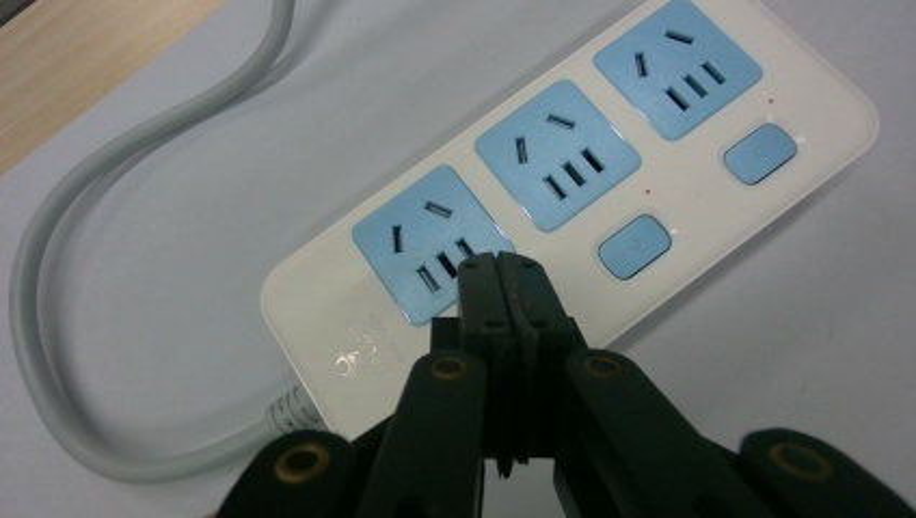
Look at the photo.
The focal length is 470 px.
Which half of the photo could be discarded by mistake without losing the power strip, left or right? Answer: Left.
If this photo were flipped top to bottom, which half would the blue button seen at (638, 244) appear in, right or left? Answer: Right.
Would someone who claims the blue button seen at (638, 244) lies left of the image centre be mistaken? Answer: Yes.
